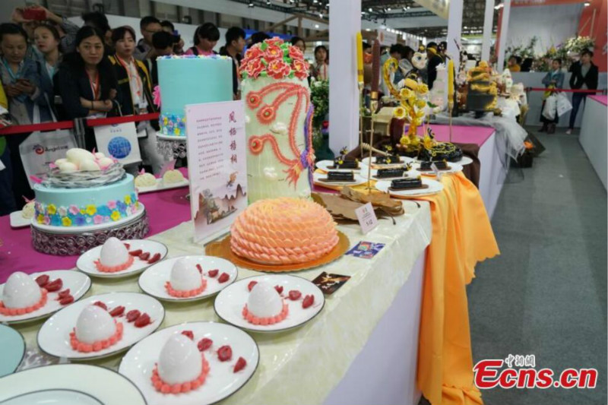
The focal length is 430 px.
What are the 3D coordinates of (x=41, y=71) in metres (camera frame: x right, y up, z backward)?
(-1.41, 0.70, -2.34)

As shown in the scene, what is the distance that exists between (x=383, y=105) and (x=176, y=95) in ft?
3.88

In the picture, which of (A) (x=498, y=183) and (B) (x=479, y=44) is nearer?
(A) (x=498, y=183)

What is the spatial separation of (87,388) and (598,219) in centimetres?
385

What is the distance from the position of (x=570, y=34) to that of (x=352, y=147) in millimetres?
10769

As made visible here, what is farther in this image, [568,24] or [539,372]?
[568,24]

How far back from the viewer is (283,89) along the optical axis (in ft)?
3.56

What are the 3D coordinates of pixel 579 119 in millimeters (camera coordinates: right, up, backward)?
(5369, 1615, -8469)

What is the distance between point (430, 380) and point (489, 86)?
253 centimetres

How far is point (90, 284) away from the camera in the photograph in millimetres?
712

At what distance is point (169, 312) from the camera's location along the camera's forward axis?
0.68 m

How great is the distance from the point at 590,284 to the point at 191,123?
239 cm

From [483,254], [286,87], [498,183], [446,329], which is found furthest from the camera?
[498,183]

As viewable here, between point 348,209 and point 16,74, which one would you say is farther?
point 16,74

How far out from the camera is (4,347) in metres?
0.55

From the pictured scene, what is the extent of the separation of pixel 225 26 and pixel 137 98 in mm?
7058

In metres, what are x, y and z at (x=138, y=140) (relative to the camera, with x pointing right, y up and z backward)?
(-0.96, 0.36, -2.54)

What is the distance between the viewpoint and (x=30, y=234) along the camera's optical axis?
102 centimetres

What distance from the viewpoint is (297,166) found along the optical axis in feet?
3.75

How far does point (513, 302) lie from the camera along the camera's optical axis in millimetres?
2168

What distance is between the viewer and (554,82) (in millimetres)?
8125

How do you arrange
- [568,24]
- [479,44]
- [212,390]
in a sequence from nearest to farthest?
[212,390] → [568,24] → [479,44]

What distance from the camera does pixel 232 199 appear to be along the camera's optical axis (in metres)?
1.04
